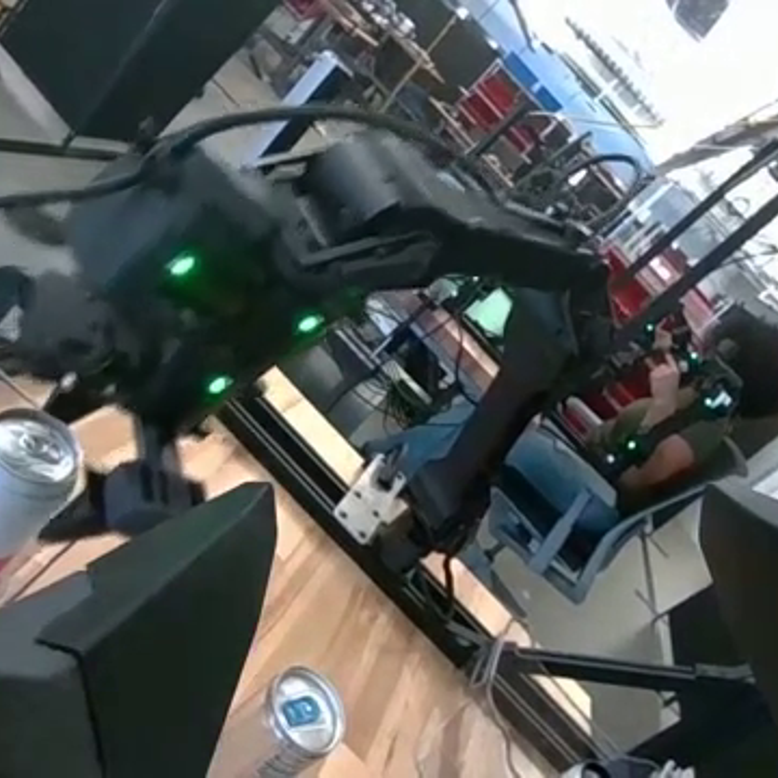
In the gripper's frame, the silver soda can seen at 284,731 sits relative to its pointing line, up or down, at ten inches down.
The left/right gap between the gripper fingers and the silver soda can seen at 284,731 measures four inches left.
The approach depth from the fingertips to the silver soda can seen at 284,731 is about eight inches.
